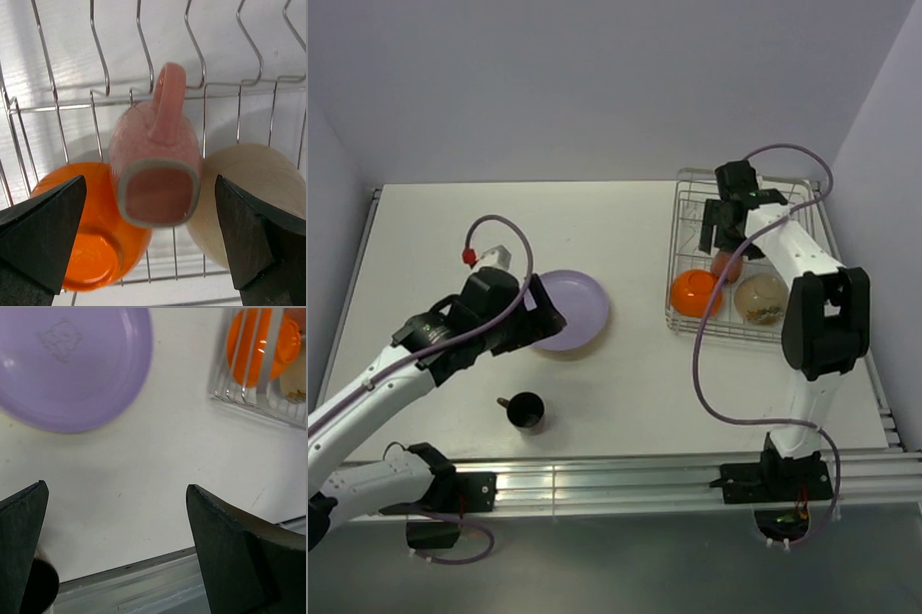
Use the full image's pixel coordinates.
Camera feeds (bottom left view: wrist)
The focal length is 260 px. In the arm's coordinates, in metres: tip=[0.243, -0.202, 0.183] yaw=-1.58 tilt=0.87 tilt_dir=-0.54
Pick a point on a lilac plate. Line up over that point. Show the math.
Lilac plate: pixel (51, 357)
Where the gripper would land: (44, 451)
Error right in the picture: about 0.008 m
Error up in the picture: about 0.101 m
Picture right, in the arm's axes = (cos(yaw), sin(yaw)) = (cos(-1.58), sin(-1.58)) = (-0.009, -1.000)
Picture up, in the arm's axes = (-sin(yaw), cos(yaw)) = (1.000, -0.009)
Move = error right * picture right + error up * picture up = 0.008 * (-0.009, -1.000) + 0.101 * (1.000, -0.009) = (0.101, -0.009) m
New position = tip + move = (0.243, -0.202) + (0.101, -0.009) = (0.344, -0.211) m
Length of the move = sqrt(0.101^2 + (-0.009)^2) = 0.101 m
Lined up to begin with (within 0.02 m)? 0.101 >= 0.02, so no
